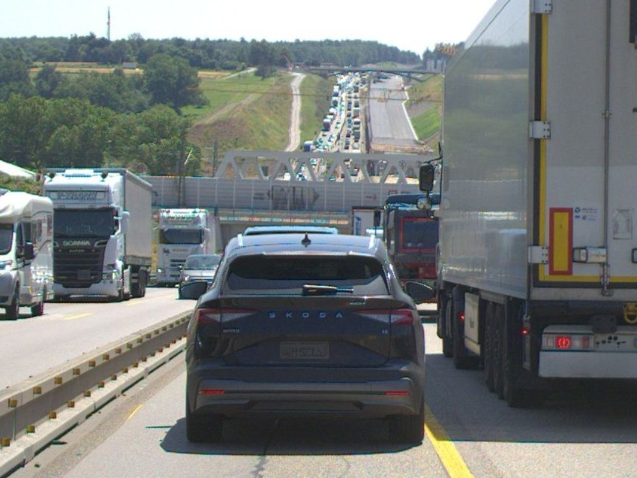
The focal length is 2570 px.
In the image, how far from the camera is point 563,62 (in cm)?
2081

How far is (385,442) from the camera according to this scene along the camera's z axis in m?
19.9

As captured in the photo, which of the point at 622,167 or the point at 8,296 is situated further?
the point at 8,296

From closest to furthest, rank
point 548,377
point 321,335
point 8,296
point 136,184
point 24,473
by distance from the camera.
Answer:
1. point 24,473
2. point 321,335
3. point 548,377
4. point 8,296
5. point 136,184

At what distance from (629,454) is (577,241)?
2849 millimetres

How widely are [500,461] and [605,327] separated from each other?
11.1 feet

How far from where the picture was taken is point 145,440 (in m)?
19.8

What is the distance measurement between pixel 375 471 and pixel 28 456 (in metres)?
2.31

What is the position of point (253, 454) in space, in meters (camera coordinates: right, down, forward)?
(-0.47, 1.54, 18.54)

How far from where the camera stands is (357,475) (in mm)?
17072

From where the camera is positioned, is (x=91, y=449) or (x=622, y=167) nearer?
(x=91, y=449)

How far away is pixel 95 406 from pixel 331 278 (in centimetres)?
383

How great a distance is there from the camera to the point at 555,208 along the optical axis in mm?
20989

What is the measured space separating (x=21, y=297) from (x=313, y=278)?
3630 cm

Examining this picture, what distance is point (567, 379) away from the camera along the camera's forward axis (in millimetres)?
23775

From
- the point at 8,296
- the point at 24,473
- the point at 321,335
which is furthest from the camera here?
the point at 8,296

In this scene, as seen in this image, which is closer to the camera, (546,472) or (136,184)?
(546,472)

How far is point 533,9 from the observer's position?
23973mm

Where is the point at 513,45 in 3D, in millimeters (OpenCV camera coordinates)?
(1986, -1959, 26195)

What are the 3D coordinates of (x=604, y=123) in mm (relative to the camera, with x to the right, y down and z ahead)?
(2361, -945, 21192)

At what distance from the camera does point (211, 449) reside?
19025 mm

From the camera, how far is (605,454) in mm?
18934

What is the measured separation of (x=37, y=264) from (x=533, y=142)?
32.1 metres
